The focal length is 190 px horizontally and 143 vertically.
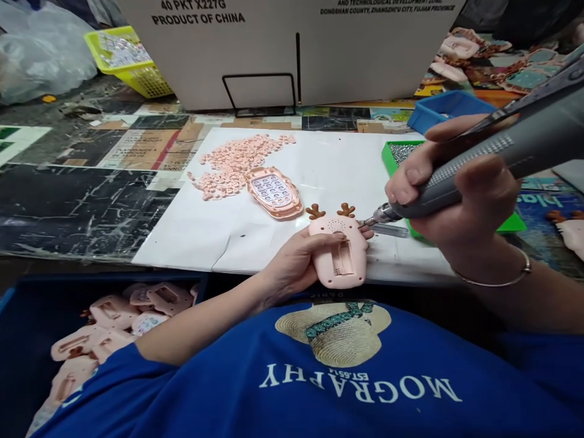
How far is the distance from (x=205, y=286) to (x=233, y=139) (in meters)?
0.425

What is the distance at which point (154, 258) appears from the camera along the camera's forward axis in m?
0.305

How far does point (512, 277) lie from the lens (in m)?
0.154

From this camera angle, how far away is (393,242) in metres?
0.283

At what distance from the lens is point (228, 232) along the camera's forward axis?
31.4 cm

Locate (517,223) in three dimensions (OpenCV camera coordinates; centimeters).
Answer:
(32.2, 0.9, 24.9)

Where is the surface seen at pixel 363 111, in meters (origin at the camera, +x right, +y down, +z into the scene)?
(0.178, -0.348, 0.459)

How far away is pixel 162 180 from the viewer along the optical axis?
385 millimetres

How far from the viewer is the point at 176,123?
47.9 centimetres

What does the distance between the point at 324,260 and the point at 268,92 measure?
0.513m

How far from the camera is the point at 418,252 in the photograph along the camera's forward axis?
273 mm

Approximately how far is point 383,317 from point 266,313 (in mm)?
128

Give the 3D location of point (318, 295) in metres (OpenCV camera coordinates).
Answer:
(0.042, 0.152, 0.286)

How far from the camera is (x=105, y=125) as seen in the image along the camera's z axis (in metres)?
0.494

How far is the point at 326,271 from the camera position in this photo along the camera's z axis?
0.721 feet

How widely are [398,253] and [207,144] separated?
1.522 feet

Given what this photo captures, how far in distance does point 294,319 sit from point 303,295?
3.41 inches

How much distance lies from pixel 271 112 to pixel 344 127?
189 mm
